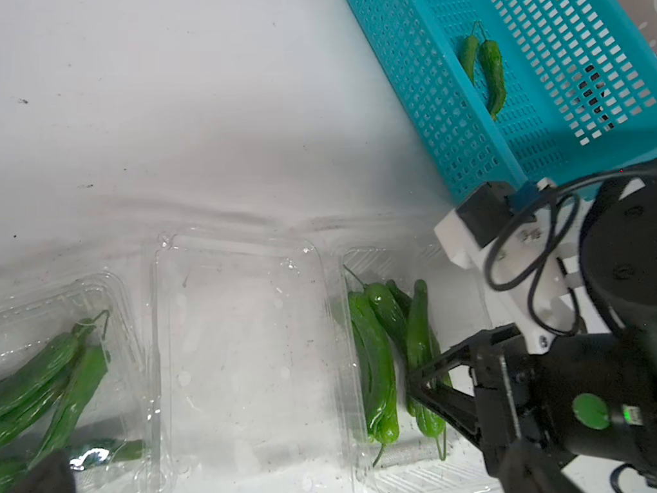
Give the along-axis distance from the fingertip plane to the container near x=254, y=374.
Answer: 18.3 centimetres
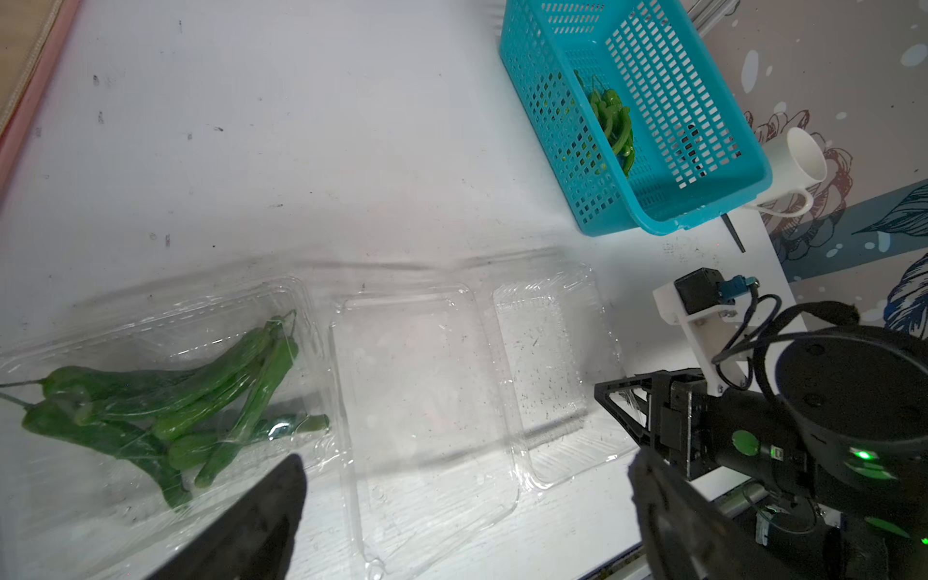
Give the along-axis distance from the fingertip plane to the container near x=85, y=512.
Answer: 6.4 centimetres
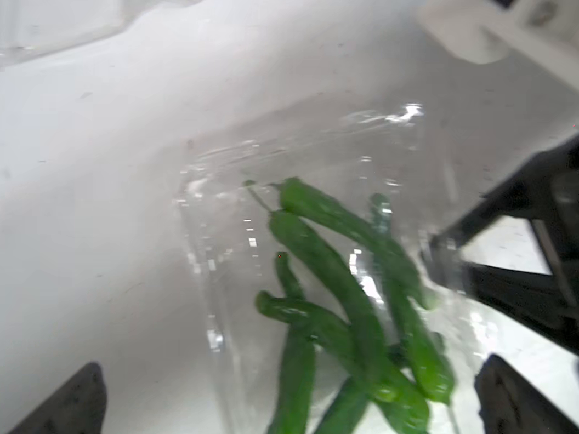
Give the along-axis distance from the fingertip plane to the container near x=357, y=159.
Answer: 17.6 centimetres
